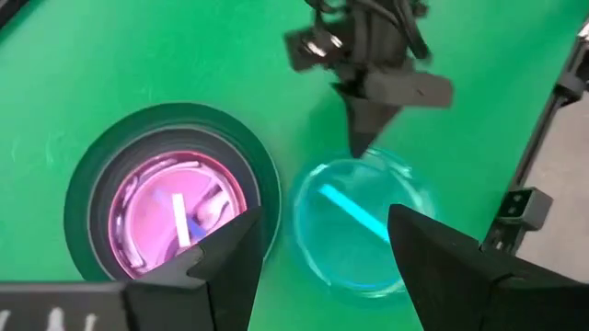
[request] How much should the hand move in the plane normal to the approach direction to point right at the cyan plate at pixel (x=363, y=231)?
[reply] Right: 7.0 cm, down: 13.8 cm.
[request] What lateral offset do the fingertips have to make up to be aligned with the dark grey plate at pixel (x=86, y=197)?
[reply] Left: 25.5 cm.
[request] From this vantage point, how far off is the dark grey plate at pixel (x=86, y=197)?
[reply] 34.2 cm.
[request] Does the TCP fall short of the cyan plate at pixel (x=363, y=231) after 40 cm along its heading? True or false?
[reply] False.
